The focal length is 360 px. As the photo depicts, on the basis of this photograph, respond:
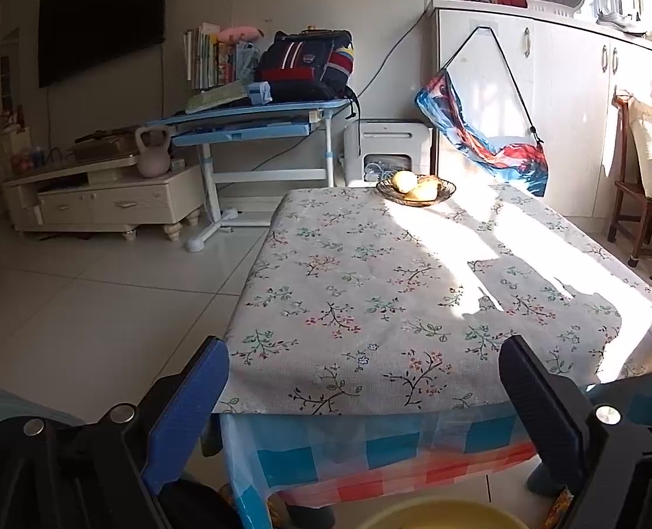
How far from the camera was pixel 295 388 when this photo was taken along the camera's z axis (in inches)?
11.33

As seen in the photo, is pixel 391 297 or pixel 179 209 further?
pixel 179 209

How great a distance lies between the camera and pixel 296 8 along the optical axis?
135.1cm

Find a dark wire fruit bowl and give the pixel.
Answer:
(416,191)

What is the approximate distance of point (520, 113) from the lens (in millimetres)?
1194

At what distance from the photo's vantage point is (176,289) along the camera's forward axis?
1.248m

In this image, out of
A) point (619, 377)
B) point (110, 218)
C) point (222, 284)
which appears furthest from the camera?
point (110, 218)

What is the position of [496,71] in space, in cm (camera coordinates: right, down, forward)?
(65.7, -75.6, 113.6)

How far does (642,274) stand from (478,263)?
4.058ft

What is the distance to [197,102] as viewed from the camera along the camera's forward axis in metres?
1.288

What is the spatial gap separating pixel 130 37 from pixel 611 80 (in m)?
2.414

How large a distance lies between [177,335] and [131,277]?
50.7 cm

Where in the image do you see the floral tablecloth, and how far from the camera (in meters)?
(341, 306), 0.362 meters

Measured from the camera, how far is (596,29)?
92.3 centimetres

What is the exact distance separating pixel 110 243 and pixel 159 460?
1.940 m

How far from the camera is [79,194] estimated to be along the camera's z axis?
1.598 metres

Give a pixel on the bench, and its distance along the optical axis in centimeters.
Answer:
(364, 283), 40.0 centimeters

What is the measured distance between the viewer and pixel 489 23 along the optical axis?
1.047 m

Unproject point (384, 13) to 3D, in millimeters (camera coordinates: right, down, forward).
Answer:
(239, -1123, 1304)
